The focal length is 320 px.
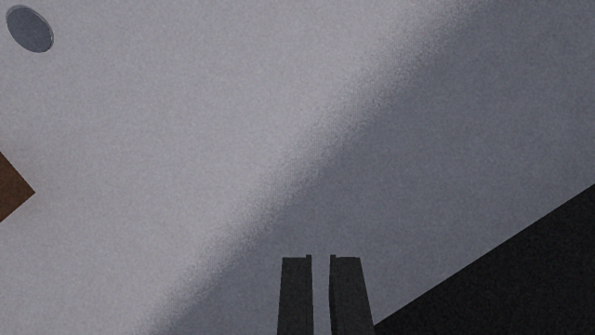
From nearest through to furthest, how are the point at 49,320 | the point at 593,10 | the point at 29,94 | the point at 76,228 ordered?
the point at 593,10 → the point at 29,94 → the point at 76,228 → the point at 49,320

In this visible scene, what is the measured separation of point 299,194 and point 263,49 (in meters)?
0.09

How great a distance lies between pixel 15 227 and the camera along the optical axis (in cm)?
23.0

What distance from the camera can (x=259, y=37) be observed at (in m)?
0.16

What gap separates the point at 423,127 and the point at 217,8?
126mm

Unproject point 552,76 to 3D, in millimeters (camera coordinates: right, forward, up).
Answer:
(133, 167, 47)

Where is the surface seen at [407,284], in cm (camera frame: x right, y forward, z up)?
(8.8, 25.7, -9.3)

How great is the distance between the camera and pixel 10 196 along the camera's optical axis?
19.7 centimetres

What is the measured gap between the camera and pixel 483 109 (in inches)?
6.98

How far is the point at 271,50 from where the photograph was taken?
0.16 meters

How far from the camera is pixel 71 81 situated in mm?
172

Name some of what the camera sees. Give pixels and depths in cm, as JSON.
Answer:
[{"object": "coin", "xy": [30, 30], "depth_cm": 15.7}]

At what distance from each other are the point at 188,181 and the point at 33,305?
207 millimetres

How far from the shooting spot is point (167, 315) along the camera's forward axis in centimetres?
28.4

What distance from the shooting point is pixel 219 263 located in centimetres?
24.7

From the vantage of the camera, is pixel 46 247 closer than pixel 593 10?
No

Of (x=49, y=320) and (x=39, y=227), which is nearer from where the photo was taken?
(x=39, y=227)

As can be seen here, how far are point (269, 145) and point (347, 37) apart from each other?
7.3cm
